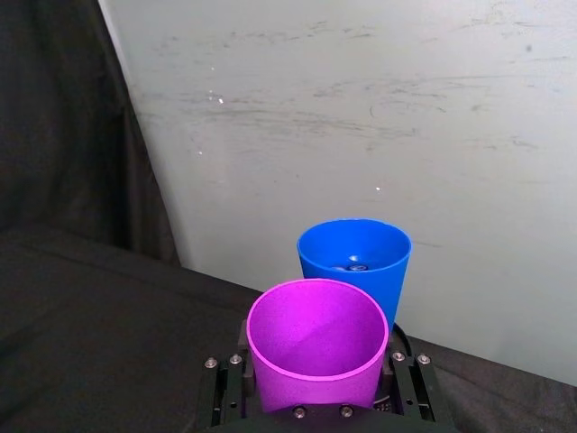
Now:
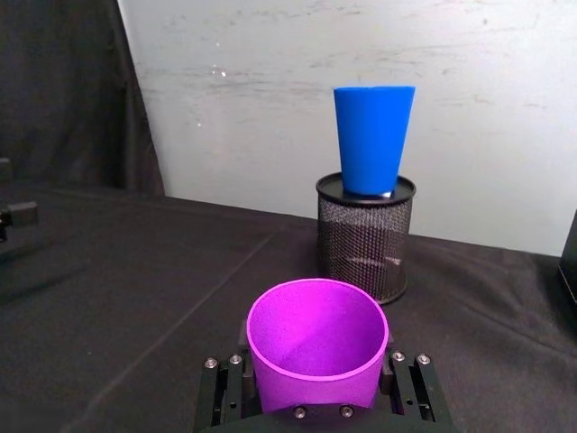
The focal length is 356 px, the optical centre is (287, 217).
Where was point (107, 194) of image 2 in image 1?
[94, 254]
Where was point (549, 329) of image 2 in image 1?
out of view
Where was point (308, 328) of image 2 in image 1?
moved
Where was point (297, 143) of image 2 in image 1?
[303, 179]
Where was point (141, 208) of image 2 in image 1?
[124, 280]
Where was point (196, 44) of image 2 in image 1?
[190, 68]
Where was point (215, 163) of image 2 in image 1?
[220, 193]
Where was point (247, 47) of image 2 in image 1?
[244, 72]
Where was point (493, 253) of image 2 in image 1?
[527, 389]
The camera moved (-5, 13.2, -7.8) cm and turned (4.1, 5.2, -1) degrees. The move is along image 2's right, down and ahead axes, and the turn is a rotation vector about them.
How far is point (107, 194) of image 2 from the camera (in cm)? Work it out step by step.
In image 1: (94, 254)
Lens distortion: small
Without the rotation = (94, 254) rotated by (-4.1, -5.2, 1) degrees = (47, 279)
Disparity in y = 279 - 194 = 85 px
Pixels from centre = 279 - 217 = 62 px
Depth = (focal length * move down - pixels from centre * move ahead) / disparity = (356 * 13.2 - 62 * (-7.8)) / 85 = (4699.2 - (-483.6)) / 85 = 5182.8 / 85 = 61.0 cm
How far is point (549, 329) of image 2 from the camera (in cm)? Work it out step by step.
In image 1: out of view, so can't triangulate
Depth by eye ~ 27.0 cm
